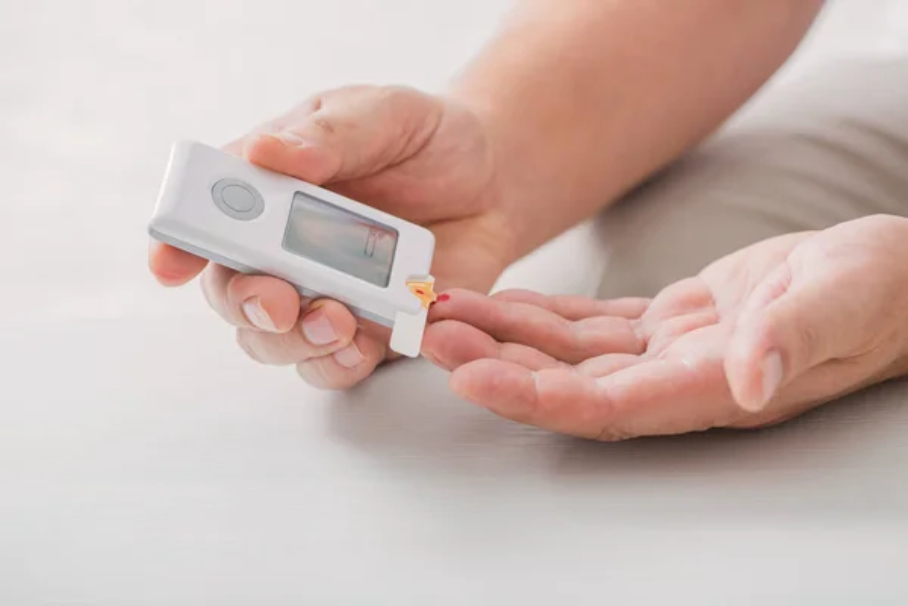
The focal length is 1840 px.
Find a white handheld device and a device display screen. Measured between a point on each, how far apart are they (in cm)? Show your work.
White handheld device: pixel (297, 238), depth ≈ 59.2 cm
Device display screen: pixel (341, 240), depth ≈ 60.1 cm
Gap in the image plane ≈ 1.4 cm
Depth gap = 60.1 − 59.2 = 0.9 cm
Distance = √(gap in the image plane² + depth gap²) = √(1.4² + 0.9²) = 1.7 cm
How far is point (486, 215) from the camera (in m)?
0.72
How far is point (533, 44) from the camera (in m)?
0.79
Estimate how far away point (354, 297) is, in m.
0.59
